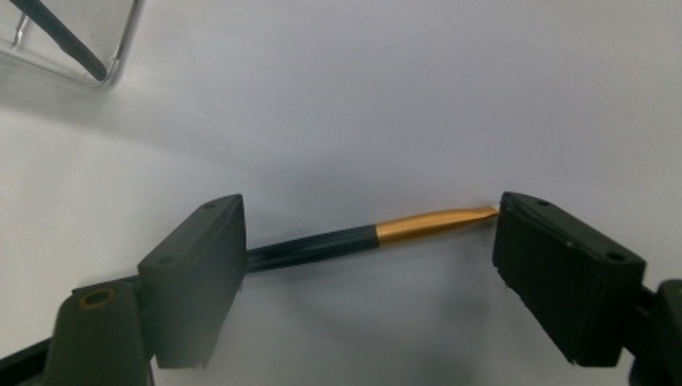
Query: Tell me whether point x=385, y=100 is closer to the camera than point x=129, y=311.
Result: No.
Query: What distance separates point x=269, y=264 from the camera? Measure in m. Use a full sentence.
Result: Along the camera's viewing axis, point x=269, y=264 is 0.114 m out.
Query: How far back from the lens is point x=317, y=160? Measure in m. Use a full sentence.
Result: The distance between the lens and point x=317, y=160 is 0.117 m.
